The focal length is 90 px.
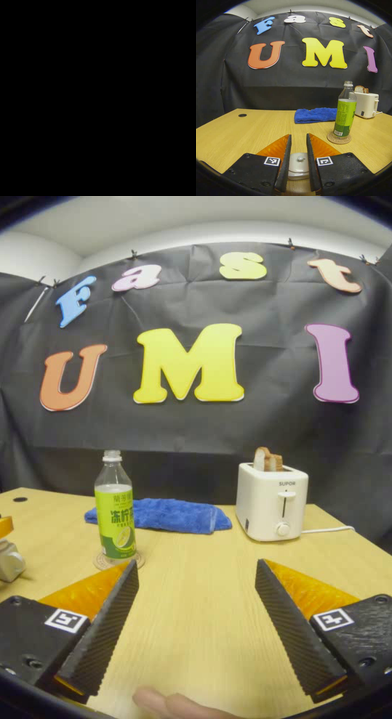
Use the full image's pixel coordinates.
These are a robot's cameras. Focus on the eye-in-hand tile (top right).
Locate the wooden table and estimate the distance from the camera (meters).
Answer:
(233, 130), 0.262 meters

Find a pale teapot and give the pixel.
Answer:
(298, 167)

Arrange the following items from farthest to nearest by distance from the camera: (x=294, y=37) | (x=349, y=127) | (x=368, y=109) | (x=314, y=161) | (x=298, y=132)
1. (x=294, y=37)
2. (x=368, y=109)
3. (x=298, y=132)
4. (x=349, y=127)
5. (x=314, y=161)

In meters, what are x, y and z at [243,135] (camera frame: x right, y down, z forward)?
(-0.183, 0.148, 0.247)

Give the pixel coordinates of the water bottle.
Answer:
(345, 113)

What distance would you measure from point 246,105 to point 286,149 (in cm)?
65.4

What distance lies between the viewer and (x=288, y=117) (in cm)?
46.2

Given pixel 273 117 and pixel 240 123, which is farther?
pixel 273 117

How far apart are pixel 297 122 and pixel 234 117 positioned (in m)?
0.36

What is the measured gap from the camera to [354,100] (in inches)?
7.84

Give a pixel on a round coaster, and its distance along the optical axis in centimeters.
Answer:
(339,139), 22.3 centimeters

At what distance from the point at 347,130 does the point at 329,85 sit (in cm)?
42.3

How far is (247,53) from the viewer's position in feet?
1.93

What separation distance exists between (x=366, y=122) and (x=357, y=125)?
7.9 cm

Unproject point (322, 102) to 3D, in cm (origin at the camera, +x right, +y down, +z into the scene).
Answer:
(20.3, 3.3, 59.0)

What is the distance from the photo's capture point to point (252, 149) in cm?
18.2

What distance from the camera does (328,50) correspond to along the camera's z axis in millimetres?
540

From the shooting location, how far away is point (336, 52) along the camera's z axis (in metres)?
0.53

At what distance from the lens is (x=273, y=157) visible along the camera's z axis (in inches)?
2.50

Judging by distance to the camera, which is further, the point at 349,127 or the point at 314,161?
the point at 349,127

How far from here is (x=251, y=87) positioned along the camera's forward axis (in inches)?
23.26
